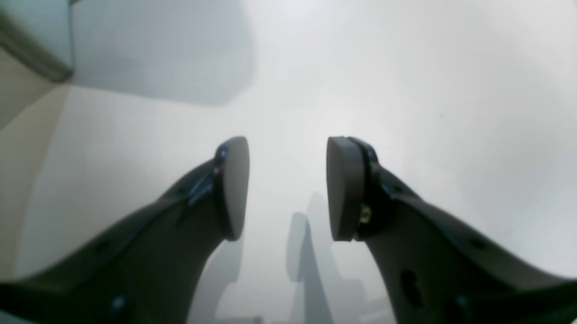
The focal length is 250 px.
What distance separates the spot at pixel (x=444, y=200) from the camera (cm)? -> It's 17.9 cm away.
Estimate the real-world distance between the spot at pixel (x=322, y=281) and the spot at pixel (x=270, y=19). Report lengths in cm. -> About 23.4 cm, straight-line.
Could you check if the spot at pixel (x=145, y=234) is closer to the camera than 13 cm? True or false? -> True.
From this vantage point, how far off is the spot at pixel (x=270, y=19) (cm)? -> 23.2 cm.
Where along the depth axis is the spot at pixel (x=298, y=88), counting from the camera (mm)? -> I'd say 213 mm.
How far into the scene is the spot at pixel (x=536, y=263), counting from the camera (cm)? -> 16.3 cm, roughly.
